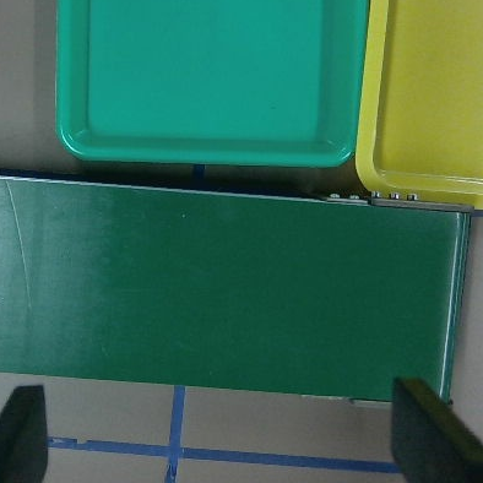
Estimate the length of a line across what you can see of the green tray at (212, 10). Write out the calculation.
True span ≈ 24.9 cm
Edges: (58, 24), (364, 31)
Apparent span = sqrt((364 - 58)^2 + (31 - 24)^2) = 306 px
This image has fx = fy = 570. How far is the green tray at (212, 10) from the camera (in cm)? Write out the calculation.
Distance from the camera = focal length * true span / apparent span = 570 * 24.9 / 306 = 46.4 cm
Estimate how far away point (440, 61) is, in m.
0.489
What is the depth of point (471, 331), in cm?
50.7
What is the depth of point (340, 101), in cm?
47.9
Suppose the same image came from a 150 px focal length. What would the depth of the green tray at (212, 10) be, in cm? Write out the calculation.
Distance from the camera = focal length * true span / apparent span = 150 * 24.9 / 306 = 12.2 cm
